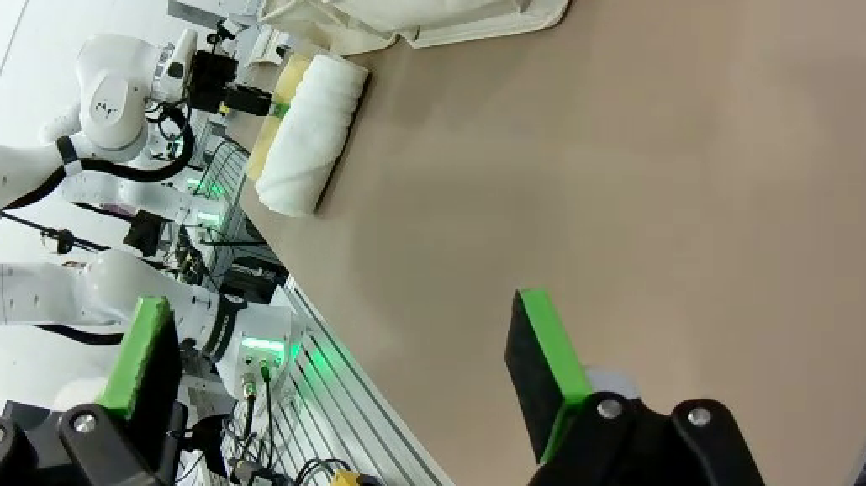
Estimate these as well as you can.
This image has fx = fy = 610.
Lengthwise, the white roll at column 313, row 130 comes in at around 207 mm.
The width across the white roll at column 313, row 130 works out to 82 mm.
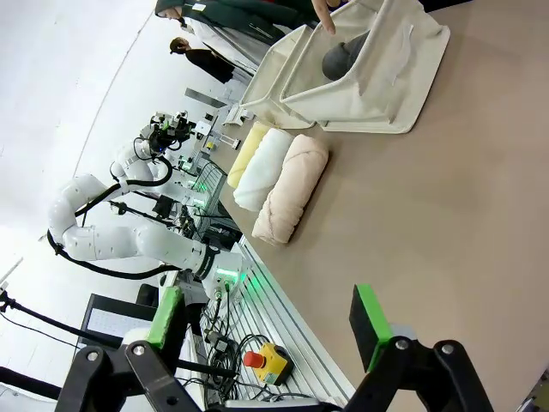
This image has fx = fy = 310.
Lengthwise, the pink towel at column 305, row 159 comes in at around 210 mm.
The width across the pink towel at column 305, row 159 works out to 67 mm.
